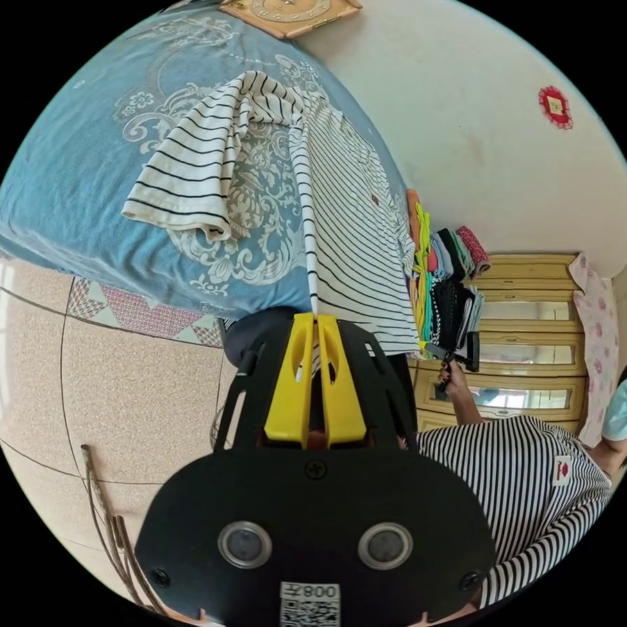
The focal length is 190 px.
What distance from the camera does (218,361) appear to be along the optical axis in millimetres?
805

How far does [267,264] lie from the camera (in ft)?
0.937

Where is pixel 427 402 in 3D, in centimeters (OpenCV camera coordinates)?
(118.3, 91.1, 167.4)

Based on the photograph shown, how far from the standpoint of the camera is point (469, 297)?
109.1 cm

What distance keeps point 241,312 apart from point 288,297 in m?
0.141

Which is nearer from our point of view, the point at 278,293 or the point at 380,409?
the point at 380,409

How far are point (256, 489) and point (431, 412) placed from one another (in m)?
2.195

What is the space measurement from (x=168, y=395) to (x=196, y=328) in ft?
1.005

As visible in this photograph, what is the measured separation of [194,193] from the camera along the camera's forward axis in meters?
0.180

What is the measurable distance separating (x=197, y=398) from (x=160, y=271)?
0.736m

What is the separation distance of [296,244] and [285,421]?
313mm

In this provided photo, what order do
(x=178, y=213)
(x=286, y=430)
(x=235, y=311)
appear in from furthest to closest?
1. (x=235, y=311)
2. (x=178, y=213)
3. (x=286, y=430)

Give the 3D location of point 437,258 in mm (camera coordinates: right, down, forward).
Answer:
(980, -446, 1329)

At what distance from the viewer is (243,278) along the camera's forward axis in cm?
26.5

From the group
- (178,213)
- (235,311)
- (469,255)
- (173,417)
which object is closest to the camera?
(178,213)

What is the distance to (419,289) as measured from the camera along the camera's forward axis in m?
0.877

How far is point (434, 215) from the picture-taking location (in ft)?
4.357

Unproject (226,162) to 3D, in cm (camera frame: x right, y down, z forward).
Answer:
(-11.9, -20.6, 20.2)

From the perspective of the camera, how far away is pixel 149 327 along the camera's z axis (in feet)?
1.885

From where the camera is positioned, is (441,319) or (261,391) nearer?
(261,391)

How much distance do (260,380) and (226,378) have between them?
895mm

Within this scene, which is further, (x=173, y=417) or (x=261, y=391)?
(x=173, y=417)

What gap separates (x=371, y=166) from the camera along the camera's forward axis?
605mm
